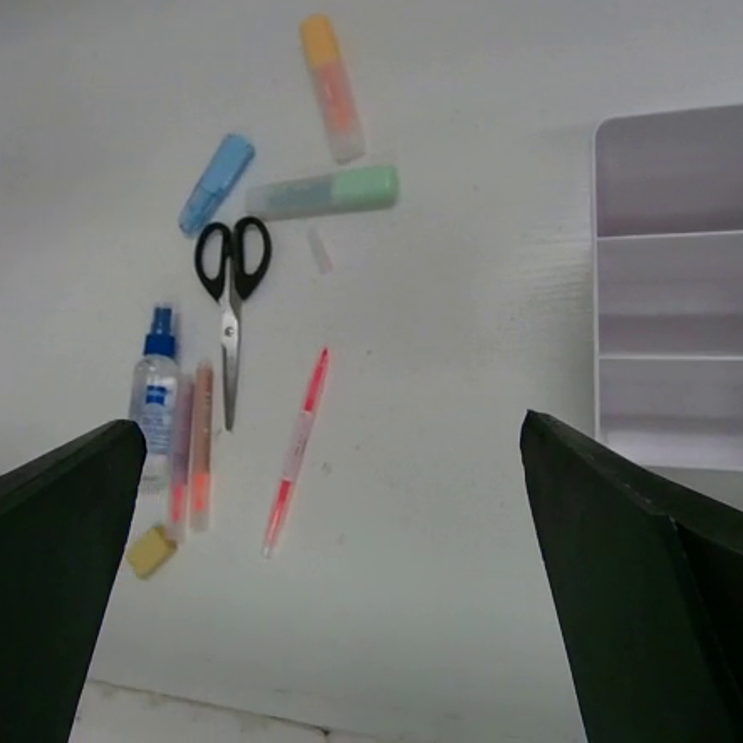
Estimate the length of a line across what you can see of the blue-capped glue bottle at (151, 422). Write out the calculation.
True size: about 14.0 cm
Endpoints: (145, 490), (162, 303)
Apparent size = sqrt((162 - 145)^2 + (490 - 303)^2) = 188 px
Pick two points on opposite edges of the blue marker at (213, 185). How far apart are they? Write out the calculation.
True size: about 8.5 cm
Endpoints: (183, 231), (244, 139)
Apparent size = sqrt((244 - 183)^2 + (231 - 139)^2) = 110 px
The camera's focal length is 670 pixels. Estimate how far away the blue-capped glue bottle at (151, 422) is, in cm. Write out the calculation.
Depth = focal length * true size / apparent size = 670 * 14.0 / 188 = 49.9 cm
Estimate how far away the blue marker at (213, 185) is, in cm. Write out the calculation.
Depth = focal length * true size / apparent size = 670 * 8.5 / 110 = 51.8 cm
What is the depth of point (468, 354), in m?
0.42
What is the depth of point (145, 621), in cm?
47.3
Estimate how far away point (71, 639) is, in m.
0.11
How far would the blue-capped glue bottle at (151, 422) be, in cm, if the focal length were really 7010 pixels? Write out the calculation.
Depth = focal length * true size / apparent size = 7010 * 14.0 / 188 = 522.0 cm
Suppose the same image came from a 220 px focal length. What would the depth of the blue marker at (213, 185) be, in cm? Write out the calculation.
Depth = focal length * true size / apparent size = 220 * 8.5 / 110 = 17.0 cm
